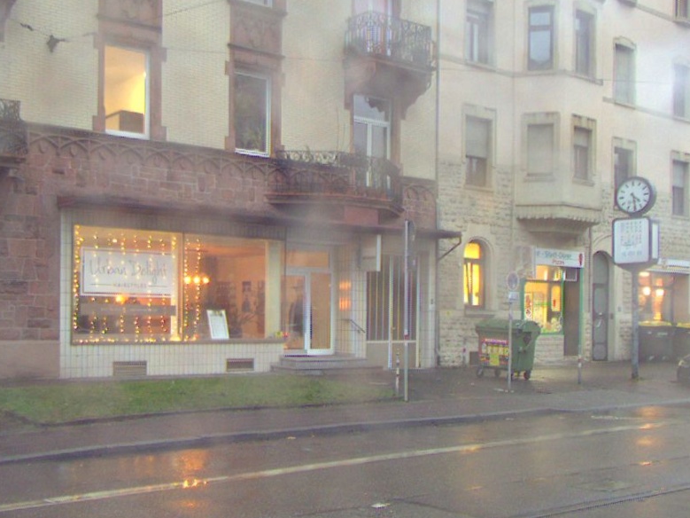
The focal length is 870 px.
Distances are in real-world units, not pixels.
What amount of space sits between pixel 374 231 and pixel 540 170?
7289mm

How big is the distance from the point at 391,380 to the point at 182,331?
26.5 ft

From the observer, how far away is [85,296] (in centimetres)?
2163

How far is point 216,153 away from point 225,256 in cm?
724

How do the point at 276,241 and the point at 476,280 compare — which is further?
the point at 476,280

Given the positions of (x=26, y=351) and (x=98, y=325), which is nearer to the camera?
(x=26, y=351)

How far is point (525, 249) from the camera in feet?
89.3

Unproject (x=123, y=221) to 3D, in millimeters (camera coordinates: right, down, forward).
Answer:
(-4832, -807, 18617)

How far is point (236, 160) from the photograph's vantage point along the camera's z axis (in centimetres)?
2081

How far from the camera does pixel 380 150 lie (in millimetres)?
24607

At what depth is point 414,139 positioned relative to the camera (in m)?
25.1

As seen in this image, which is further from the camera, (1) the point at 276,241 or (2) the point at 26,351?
(1) the point at 276,241

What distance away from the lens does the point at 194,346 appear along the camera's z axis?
19.7 metres

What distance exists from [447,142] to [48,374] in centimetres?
1393

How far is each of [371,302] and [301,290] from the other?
2243 mm

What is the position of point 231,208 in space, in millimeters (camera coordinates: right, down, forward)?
(-2555, -1075, 19457)

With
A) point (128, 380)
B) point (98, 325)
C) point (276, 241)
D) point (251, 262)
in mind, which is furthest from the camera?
point (251, 262)

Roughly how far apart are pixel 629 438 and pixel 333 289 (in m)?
12.6

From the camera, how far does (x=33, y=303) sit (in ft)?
56.0

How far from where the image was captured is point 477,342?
22603 mm

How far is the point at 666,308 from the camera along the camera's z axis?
34.0 m

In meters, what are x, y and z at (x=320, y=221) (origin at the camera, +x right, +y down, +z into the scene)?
(-0.67, -0.91, 22.28)

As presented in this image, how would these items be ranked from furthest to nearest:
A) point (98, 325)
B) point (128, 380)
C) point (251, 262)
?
point (251, 262) > point (98, 325) > point (128, 380)
